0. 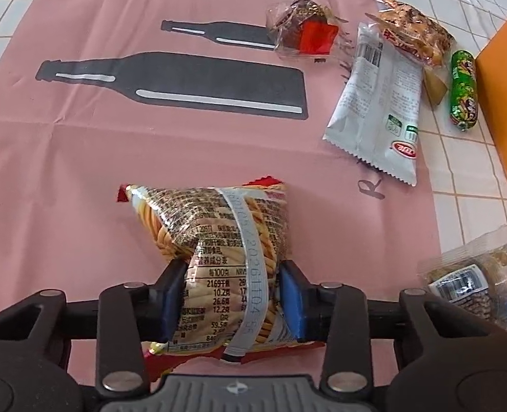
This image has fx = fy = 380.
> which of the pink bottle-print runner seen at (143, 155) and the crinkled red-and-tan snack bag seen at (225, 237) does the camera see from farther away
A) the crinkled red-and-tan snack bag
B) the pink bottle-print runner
B
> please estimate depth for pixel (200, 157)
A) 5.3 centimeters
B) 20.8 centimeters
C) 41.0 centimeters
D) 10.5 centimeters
B
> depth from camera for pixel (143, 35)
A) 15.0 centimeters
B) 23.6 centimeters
B
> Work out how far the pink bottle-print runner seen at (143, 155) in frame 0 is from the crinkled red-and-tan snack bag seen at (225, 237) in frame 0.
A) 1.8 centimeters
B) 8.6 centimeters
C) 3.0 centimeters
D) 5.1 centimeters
B
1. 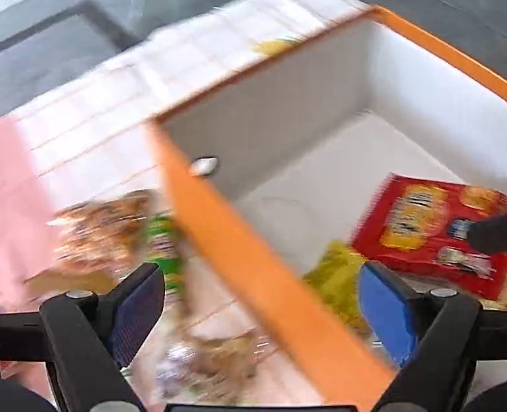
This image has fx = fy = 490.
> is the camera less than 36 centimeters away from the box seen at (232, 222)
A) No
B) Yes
B
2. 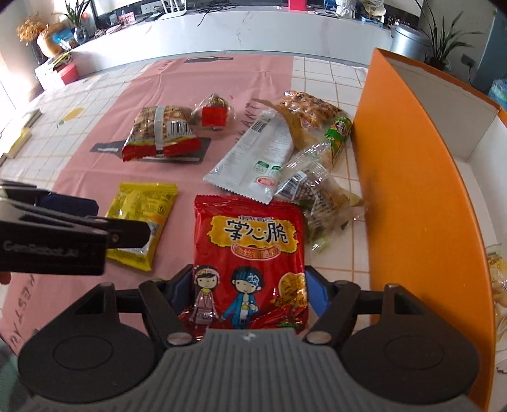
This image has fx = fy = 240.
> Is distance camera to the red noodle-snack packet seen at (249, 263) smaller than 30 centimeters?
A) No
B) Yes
B
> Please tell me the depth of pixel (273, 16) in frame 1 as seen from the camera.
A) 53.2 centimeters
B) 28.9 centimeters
A
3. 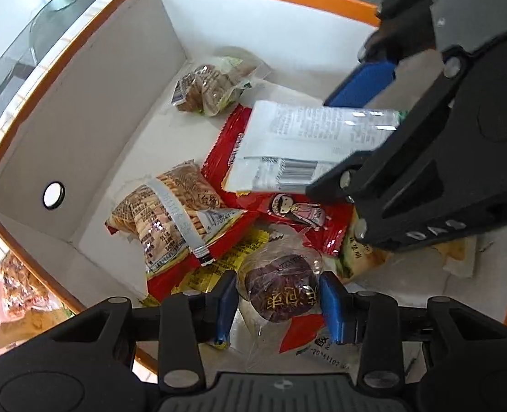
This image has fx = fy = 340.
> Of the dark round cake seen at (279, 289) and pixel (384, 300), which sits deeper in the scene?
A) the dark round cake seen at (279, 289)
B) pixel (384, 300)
A
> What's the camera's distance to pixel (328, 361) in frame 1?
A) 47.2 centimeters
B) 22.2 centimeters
B
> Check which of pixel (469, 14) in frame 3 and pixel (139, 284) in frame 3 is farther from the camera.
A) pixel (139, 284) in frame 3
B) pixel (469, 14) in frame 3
A
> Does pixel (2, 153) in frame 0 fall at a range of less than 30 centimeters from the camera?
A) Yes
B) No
A
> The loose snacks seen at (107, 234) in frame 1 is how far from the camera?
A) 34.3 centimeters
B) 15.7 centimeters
A
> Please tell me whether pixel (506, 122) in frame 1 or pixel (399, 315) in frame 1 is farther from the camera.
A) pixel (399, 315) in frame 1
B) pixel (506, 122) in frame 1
B
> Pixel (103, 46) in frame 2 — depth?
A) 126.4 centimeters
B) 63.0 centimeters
A
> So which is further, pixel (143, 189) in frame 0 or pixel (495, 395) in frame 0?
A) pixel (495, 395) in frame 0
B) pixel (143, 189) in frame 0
B
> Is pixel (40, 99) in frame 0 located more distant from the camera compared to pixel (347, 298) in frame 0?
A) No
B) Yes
B
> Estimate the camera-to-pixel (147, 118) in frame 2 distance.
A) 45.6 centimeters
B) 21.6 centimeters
B
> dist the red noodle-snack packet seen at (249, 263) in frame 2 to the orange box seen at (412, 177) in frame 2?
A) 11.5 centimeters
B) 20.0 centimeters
A
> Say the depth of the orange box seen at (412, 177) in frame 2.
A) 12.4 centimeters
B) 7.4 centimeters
A
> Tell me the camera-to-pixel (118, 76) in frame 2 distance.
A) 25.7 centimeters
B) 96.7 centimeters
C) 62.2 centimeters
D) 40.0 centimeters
D
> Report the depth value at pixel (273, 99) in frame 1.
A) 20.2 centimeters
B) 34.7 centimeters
B
